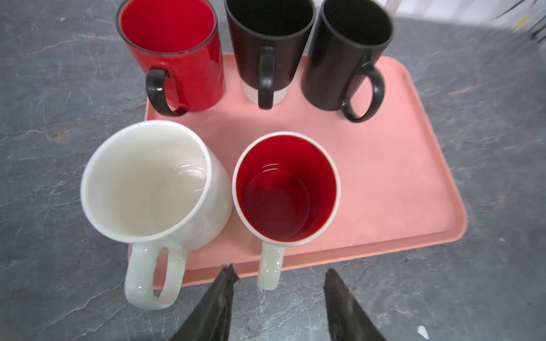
need distance the red mug at 174,44 to the pink tray at 384,177
Tell me briefly.
Answer:
roughly 30.0 cm
What's the camera's distance to the pink tray at 384,177? Tell me briefly.
Answer:
Depth: 25.1 cm.
distance the table at 59,88 and the all-black mug at 333,74
Tell me briefly.
Answer:
About 33.8 cm.
Is the distance from the camera to the red mug at 174,44 greater than the distance to the spot at 214,299? Answer yes or no.
Answer:
Yes.
Which sits in front relative to the camera, the table at 59,88 or the spot at 448,28? Answer in a sentence.
Answer:
The closer one is the table at 59,88.
